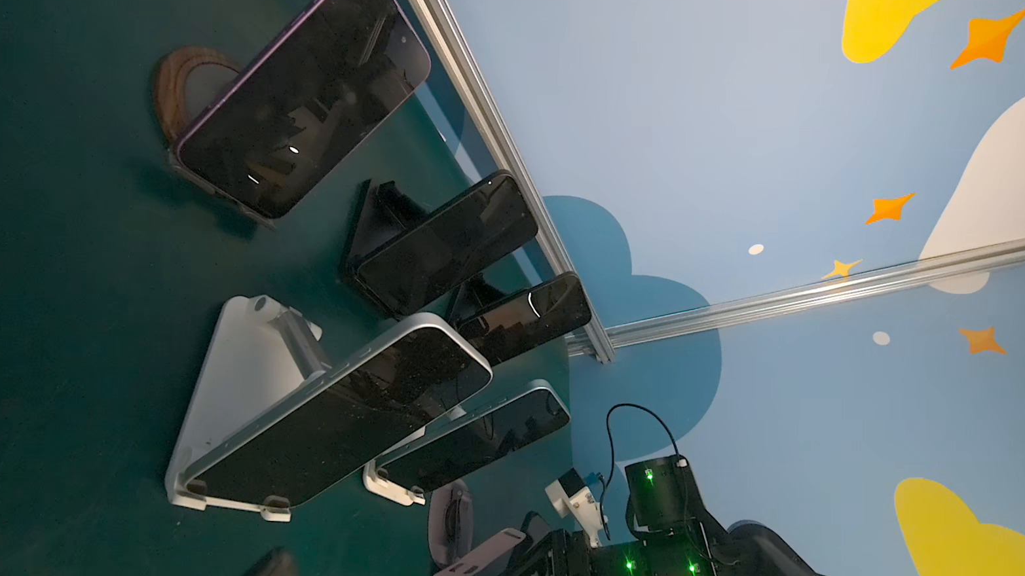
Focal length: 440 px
**Question:** what length is the phone seen at x=345, y=64
Use mm.
**Answer:** 143 millimetres

**Question:** Tell me the distance between the phone seen at x=345, y=64 and the white stand seen at x=266, y=353. Use mm.
**Answer:** 164 millimetres

